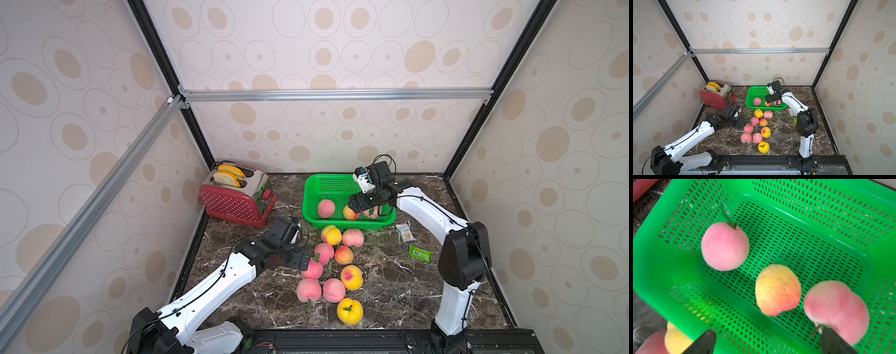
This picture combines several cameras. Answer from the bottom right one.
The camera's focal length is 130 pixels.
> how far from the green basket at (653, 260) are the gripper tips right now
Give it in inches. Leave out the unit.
7.9
